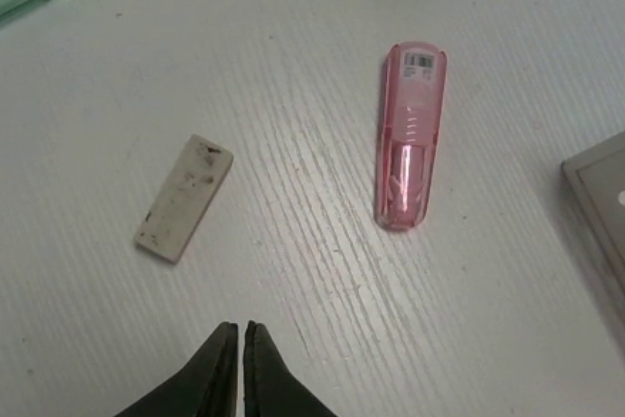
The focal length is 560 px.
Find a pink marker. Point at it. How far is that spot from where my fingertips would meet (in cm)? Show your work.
Where the fingertips would meet: at (241, 336), depth ≈ 14.9 cm
Pink marker: at (415, 66), depth ≈ 24.8 cm
Forward = object depth - fingertip depth = 24.8 - 14.9 = 9.9 cm
Right of the fingertips ≈ 7.3 cm
Down from the fingertips ≈ -11.0 cm
Straight-line distance = sqrt(forward^2 + right^2 + down^2) = sqrt(9.9^2 + 7.3^2 + (-11.0)^2) = 16.5 cm
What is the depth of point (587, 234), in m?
0.258
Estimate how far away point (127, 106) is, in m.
0.254
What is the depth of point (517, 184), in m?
0.259
